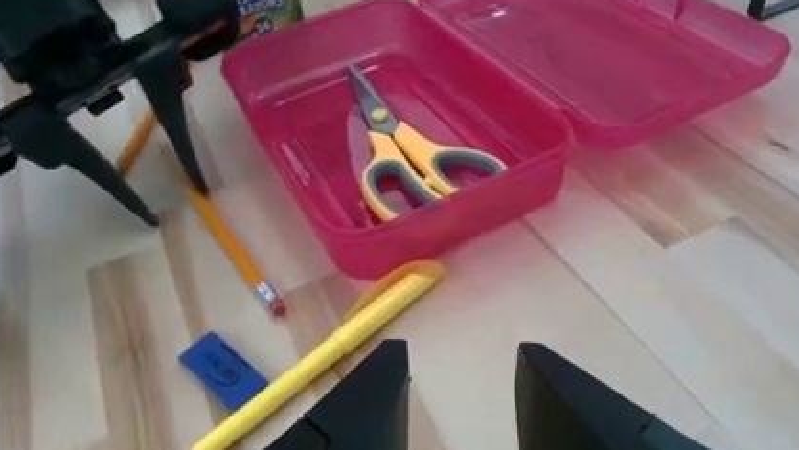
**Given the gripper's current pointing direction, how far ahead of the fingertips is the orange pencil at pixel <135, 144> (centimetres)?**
33.0

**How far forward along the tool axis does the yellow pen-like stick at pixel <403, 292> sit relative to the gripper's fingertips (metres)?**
0.168

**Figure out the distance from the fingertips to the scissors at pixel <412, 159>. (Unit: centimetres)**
25.3

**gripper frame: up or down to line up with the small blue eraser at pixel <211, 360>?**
down

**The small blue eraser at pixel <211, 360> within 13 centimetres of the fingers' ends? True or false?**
false

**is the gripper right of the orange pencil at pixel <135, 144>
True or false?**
true

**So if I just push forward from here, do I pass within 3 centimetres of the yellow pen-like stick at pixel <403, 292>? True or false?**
false

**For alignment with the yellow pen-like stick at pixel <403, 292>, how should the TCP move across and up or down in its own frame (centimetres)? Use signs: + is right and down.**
(-0.9, 5.9)

